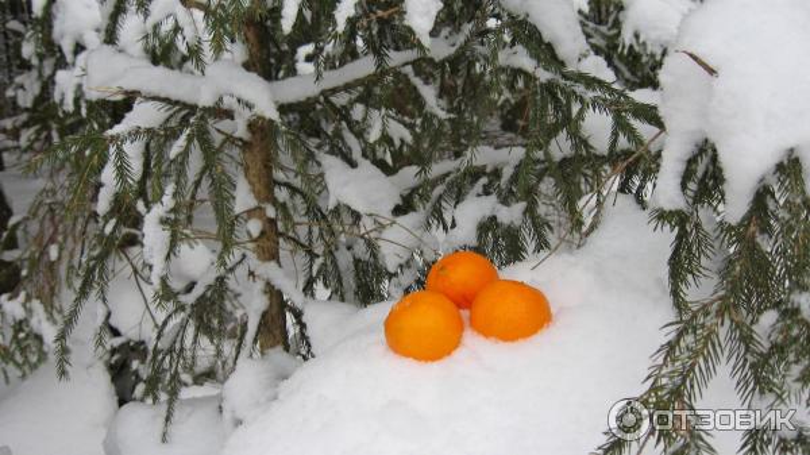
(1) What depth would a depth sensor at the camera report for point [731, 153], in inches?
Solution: 26.2 inches
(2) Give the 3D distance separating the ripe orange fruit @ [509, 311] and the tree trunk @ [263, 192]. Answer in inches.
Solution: 17.6 inches
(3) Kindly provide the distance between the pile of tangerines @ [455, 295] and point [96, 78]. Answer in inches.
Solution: 18.8 inches
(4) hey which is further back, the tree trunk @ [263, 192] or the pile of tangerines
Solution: the tree trunk
